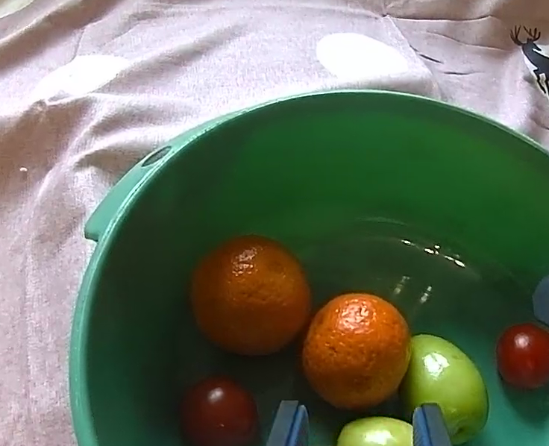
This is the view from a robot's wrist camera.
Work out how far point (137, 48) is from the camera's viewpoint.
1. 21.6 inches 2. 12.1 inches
2.
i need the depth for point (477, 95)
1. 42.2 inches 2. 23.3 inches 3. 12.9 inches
3.
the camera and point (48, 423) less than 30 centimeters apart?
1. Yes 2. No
1.
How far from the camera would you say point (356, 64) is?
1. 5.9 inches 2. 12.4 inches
2.
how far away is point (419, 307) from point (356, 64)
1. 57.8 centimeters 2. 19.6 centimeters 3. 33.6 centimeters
2.
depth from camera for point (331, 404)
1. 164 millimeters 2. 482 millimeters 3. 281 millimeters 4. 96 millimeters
1.
